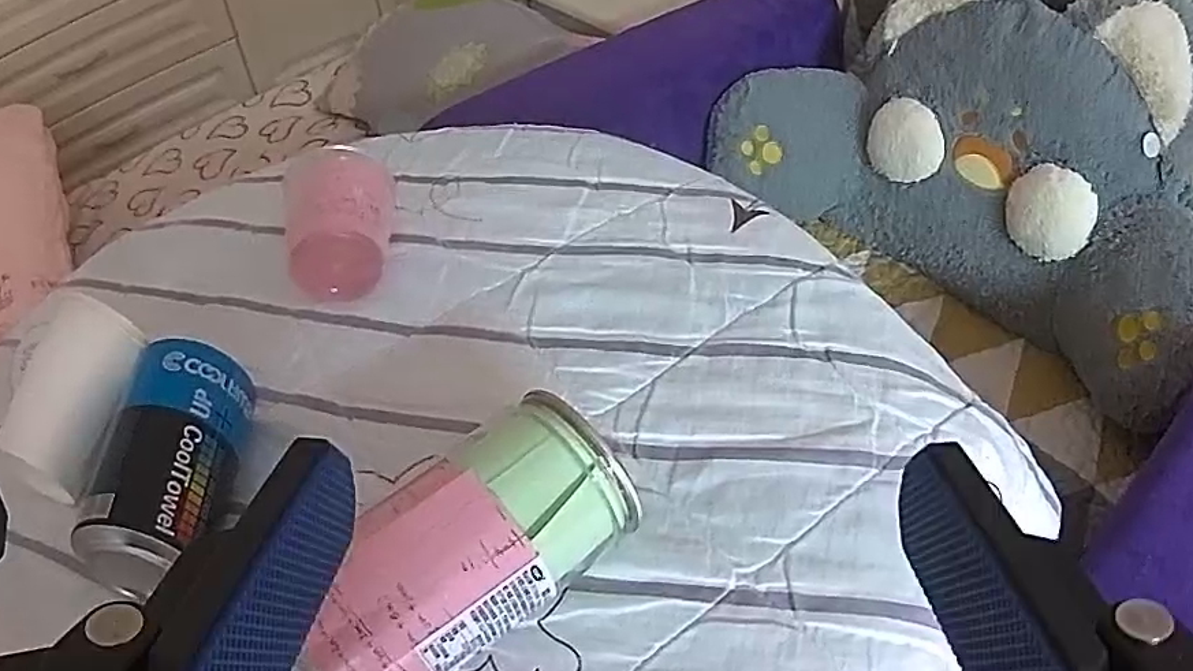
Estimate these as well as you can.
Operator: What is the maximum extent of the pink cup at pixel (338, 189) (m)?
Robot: about 0.084 m
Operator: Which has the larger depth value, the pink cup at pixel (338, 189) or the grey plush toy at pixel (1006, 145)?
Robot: the grey plush toy
